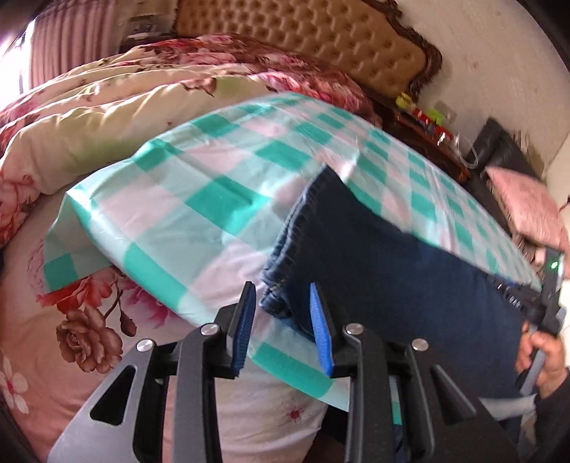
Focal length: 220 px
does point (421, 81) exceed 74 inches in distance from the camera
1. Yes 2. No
2
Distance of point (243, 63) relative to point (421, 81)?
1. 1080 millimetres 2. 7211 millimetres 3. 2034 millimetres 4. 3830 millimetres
1
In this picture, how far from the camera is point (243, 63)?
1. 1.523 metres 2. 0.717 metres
2
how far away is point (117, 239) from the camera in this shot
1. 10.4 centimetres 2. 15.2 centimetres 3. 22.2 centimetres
2
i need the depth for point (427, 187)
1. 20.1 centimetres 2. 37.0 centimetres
2
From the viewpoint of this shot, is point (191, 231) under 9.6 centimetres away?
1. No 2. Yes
1
